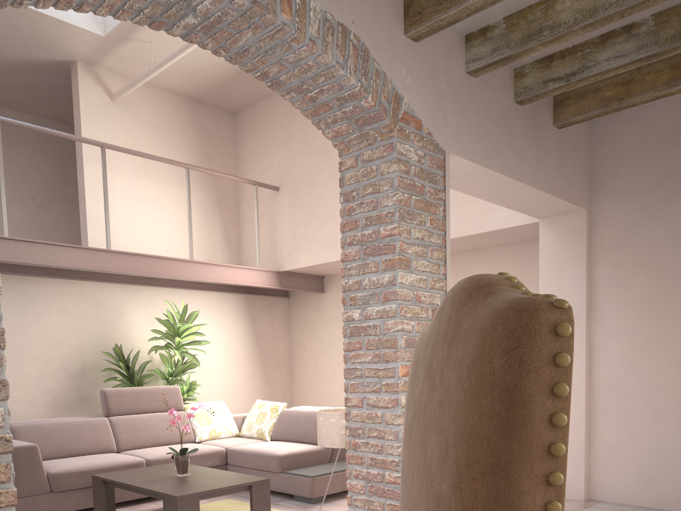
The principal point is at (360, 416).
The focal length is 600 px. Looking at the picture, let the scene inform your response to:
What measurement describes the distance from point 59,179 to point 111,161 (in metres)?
1.74

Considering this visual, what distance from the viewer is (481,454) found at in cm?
69

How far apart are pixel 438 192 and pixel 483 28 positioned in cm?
92

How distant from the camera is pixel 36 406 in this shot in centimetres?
589

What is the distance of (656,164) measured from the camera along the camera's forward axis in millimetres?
4275

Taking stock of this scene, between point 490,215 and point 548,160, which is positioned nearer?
point 548,160

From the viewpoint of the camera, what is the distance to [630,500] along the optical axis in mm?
4578

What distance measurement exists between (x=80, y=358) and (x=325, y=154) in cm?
336

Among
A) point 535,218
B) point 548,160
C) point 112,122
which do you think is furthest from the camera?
point 112,122

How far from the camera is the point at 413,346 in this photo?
3.10 metres

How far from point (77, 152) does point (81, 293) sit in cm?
151

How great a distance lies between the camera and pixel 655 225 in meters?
4.31

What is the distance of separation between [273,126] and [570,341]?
729cm

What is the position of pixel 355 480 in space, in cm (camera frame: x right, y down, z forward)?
(-3, 35, 331)

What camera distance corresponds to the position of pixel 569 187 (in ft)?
14.2

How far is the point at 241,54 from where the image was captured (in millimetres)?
2624

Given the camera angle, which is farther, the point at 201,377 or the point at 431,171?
the point at 201,377

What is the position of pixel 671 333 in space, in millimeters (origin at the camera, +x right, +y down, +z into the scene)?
(2212, -591, 4295)

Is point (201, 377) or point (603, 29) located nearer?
point (603, 29)

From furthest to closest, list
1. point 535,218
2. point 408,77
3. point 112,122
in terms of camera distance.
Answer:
1. point 112,122
2. point 535,218
3. point 408,77

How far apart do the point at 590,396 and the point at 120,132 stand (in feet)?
18.2

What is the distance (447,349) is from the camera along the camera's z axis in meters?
0.82

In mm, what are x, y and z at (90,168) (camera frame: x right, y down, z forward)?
(-2809, -2585, 6269)
